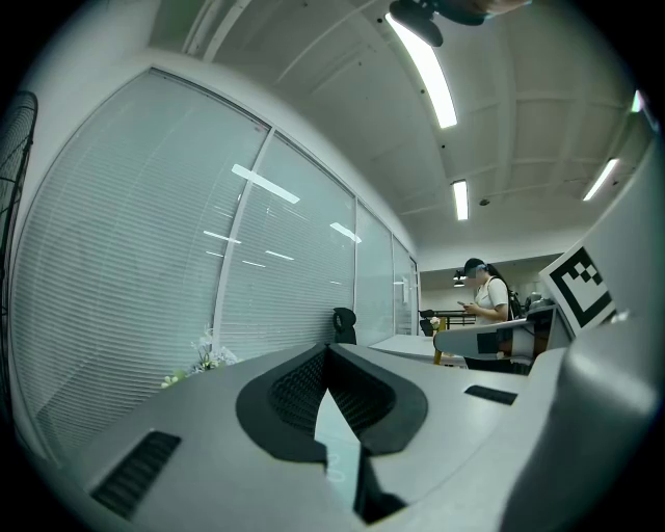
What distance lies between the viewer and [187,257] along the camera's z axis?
547 millimetres

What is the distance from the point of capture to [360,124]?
178.2 cm

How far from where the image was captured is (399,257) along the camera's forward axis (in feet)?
8.717

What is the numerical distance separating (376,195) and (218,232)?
220.3 centimetres

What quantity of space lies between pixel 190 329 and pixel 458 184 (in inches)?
122.59

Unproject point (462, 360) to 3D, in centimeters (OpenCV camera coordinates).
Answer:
(105.2, 74.1, 91.5)

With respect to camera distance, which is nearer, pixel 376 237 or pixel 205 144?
pixel 205 144

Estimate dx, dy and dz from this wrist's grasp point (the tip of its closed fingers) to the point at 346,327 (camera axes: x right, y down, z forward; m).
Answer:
(0.110, 0.388, 0.976)

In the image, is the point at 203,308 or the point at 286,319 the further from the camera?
the point at 286,319

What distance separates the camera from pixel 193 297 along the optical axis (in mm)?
549

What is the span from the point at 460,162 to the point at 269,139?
10.744 feet

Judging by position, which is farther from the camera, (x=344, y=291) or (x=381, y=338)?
(x=381, y=338)

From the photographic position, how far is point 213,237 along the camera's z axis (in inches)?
25.21

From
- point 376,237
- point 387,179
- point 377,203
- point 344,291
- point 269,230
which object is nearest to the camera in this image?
point 269,230

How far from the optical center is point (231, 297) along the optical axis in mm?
671

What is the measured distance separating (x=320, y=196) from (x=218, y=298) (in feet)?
3.443

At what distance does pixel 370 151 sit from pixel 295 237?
2261mm

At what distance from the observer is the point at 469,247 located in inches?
123.02

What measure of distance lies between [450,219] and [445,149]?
199.5cm

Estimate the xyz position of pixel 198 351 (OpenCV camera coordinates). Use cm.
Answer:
(-57.6, 37.4, 52.0)

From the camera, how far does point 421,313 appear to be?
2502 mm

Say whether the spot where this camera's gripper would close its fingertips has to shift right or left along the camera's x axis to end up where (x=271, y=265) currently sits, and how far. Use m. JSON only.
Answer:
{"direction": "left", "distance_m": 0.339}

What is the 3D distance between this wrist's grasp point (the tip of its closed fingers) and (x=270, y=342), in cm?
83.4

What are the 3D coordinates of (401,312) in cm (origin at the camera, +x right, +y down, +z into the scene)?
(118.0, 75.3, 241.2)

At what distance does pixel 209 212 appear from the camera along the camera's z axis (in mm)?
630

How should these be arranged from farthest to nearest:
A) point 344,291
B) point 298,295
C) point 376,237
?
point 376,237
point 344,291
point 298,295

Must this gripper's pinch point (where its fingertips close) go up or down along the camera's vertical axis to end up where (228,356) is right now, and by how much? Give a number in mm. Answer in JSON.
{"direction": "down", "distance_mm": 79}
